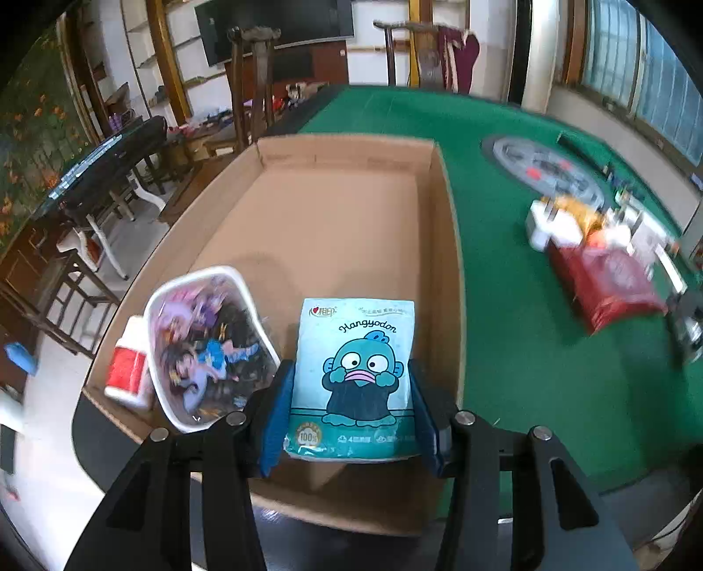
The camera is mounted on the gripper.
Need the closer of the teal packet at x=352, y=401 and the cardboard box at x=308, y=215 to the camera.
The teal packet
Looking at the picture, what's the actual width of the teal packet at x=352, y=401?
4.6 cm
